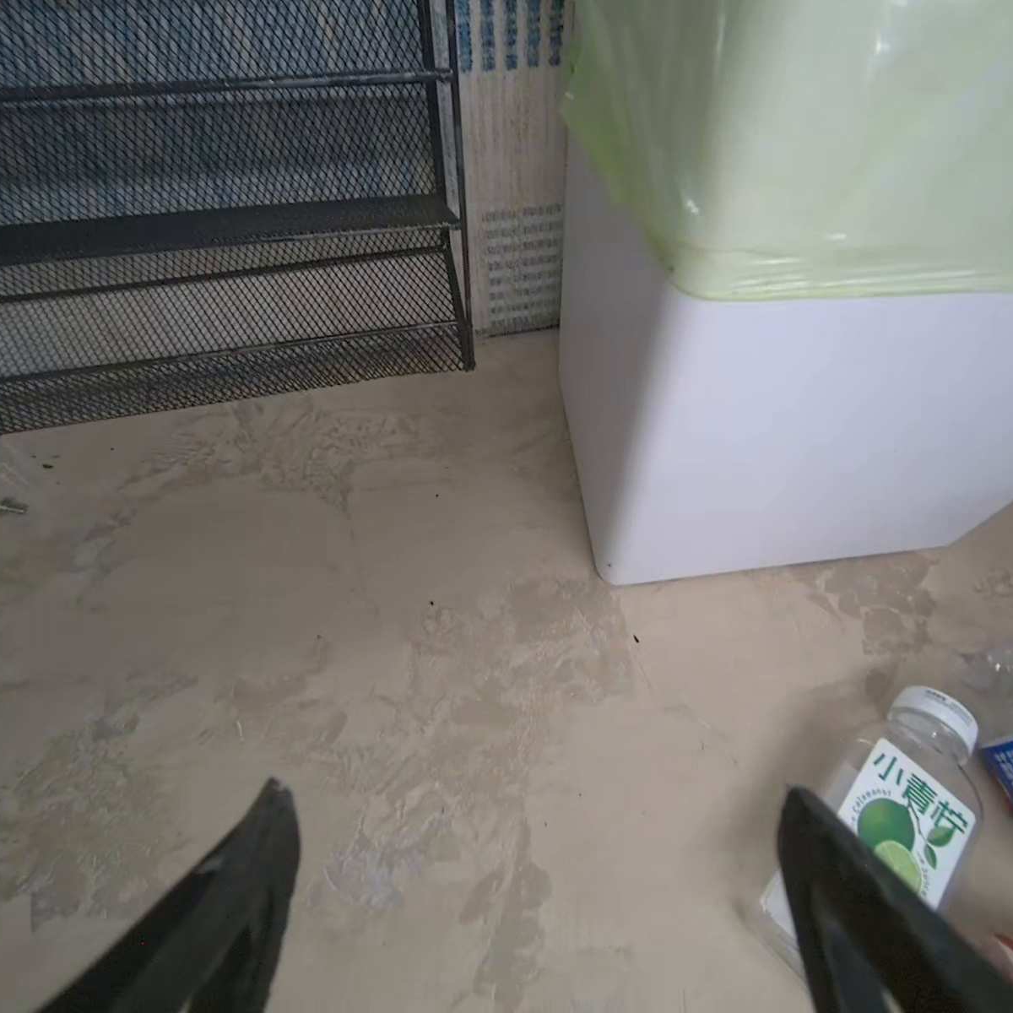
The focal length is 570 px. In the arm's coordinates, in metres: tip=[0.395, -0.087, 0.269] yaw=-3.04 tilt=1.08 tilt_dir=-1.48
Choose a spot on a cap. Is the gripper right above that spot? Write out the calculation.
Cap: at (916, 698)
Where the gripper would land: (522, 886)
Error right in the picture ≈ 0.221 m
Error up in the picture ≈ 0.078 m
Picture right, in the arm's axes = (cos(yaw), sin(yaw)) = (cos(-3.04), sin(-3.04)) = (-0.995, -0.101)
Picture up, in the arm's axes = (-sin(yaw), cos(yaw)) = (0.101, -0.995)
Move = error right · picture right + error up · picture up = 0.221 · (-0.995, -0.101) + 0.078 · (0.101, -0.995) = (-0.212, -0.100) m
New position = tip + move = (0.395, -0.087) + (-0.212, -0.100) = (0.183, -0.187) m
Length of the move = √((-0.212)² + (-0.100)²) = 0.234 m
Lined up (within 0.02 m)? 0.234 ≥ 0.02, so no
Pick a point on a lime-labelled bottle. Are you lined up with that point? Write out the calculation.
Lime-labelled bottle: at (899, 793)
Where the gripper would land: (522, 886)
Error right in the picture ≈ 0.191 m
Error up in the picture ≈ 0.033 m
Picture right, in the arm's axes = (cos(yaw), sin(yaw)) = (cos(-3.04), sin(-3.04)) = (-0.995, -0.101)
Picture up, in the arm's axes = (-sin(yaw), cos(yaw)) = (0.101, -0.995)
Move = error right · picture right + error up · picture up = 0.191 · (-0.995, -0.101) + 0.033 · (0.101, -0.995) = (-0.187, -0.052) m
New position = tip + move = (0.395, -0.087) + (-0.187, -0.052) = (0.208, -0.139) m
Length of the move = √((-0.187)² + (-0.052)²) = 0.194 m
Lined up (within 0.02 m)? 0.194 ≥ 0.02, so no
